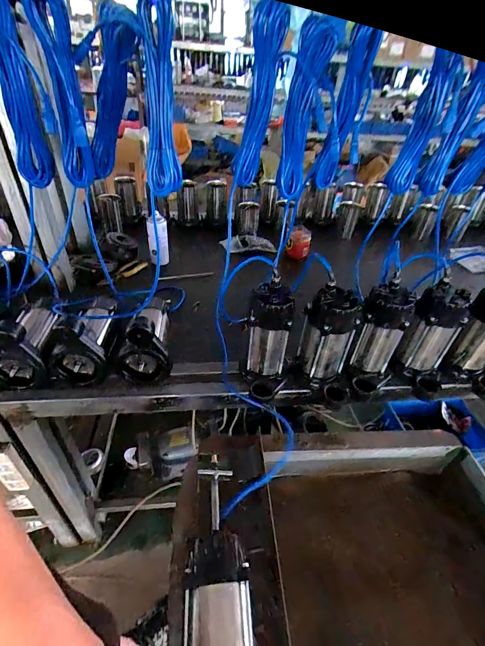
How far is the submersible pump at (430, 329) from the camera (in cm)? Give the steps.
Edge pixels: (461, 288), (418, 397)
Physical size ≈ 27.0 cm
Size in the image = sqrt((461 - 418)^2 + (397 - 288)^2) = 117 px
Focal length ≈ 340 px
Distance = focal length * physical size / size in the image = 340 * 27.0 / 117 = 78.5 cm
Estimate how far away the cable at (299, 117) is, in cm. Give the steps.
Edge pixels: (323, 14), (287, 200)
Physical size ≈ 45.4 cm
Size in the image = sqrt((323 - 287)^2 + (200 - 14)^2) = 189 px
Distance = focal length * physical size / size in the image = 340 * 45.4 / 189 = 81.7 cm
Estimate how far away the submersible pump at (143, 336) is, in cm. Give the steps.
Edge pixels: (154, 298), (159, 381)
Physical size ≈ 19.5 cm
Size in the image = sqrt((159 - 154)^2 + (381 - 298)^2) = 83 px
Distance = focal length * physical size / size in the image = 340 * 19.5 / 83 = 79.9 cm
